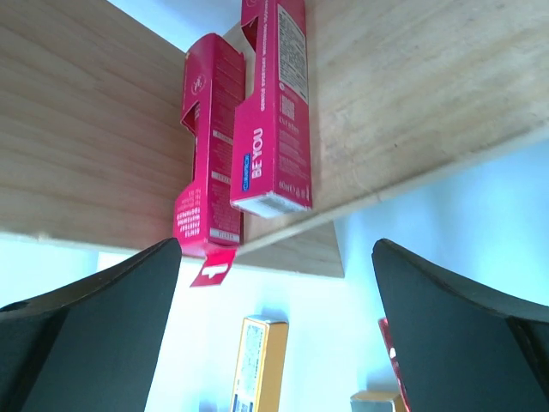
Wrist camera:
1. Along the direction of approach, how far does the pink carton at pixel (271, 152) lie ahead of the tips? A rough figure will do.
0.05 m
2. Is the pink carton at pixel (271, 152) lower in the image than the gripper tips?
no
